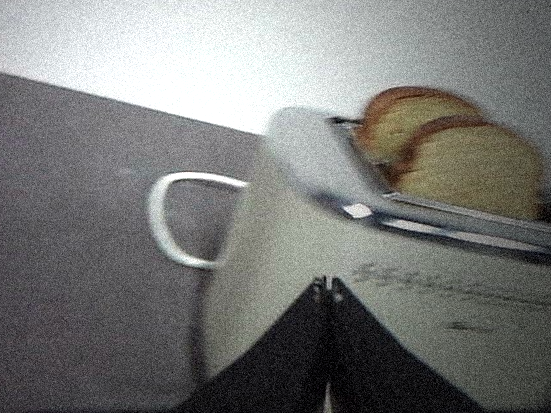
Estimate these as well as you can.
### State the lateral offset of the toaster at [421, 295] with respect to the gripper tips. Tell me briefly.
2.1 inches to the right or so.

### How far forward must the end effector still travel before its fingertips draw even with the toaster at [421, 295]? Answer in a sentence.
I'd say 6.5 inches.

